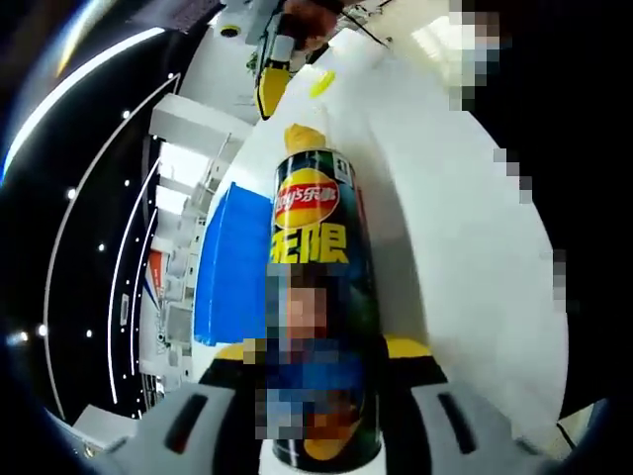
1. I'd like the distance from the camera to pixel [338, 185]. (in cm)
Roughly 13.0 cm from the viewpoint.
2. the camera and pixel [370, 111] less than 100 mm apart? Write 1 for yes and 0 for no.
0
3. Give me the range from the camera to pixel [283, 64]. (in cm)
16.1 cm from the camera.
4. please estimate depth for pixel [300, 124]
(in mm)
Approximately 341 mm.
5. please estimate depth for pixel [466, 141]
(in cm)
Close to 10.6 cm.
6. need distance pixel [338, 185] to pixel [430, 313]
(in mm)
Roughly 97 mm in a straight line.
